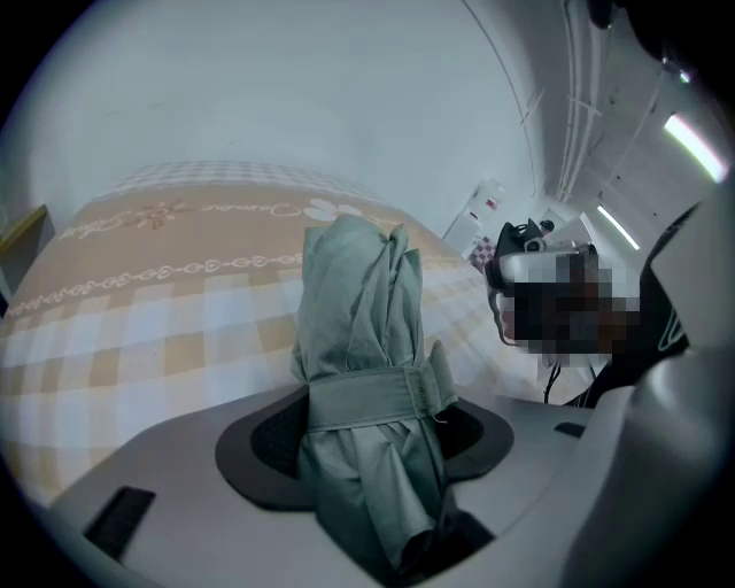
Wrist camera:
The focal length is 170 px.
Prompt: Guess how far the umbrella located at (362, 334) is from the lens. No need to be exact. Don't use digits.
Response: ten centimetres

Prompt: How far back from the lens is the spot at (372, 353)? No need to be exact. Don't use digits.
Response: ten centimetres

Prompt: how far is the spot at (403, 171) from the umbrella located at (362, 334) in real life
No need to be exact. Don't use digits.
Response: one hundred nineteen centimetres

Prompt: Tell me the distance between the spot at (509, 410) and the spot at (369, 453). No need to be exact. Don't use digits.
Response: twenty centimetres

Prompt: How much farther away does the spot at (403, 171) sit than the spot at (369, 453)? No need to be exact. Don't use digits.
Response: eighty-eight centimetres

Prompt: Estimate the distance from the camera to the spot at (463, 378). No need to be exact. Don't use digits.
Response: seventeen centimetres

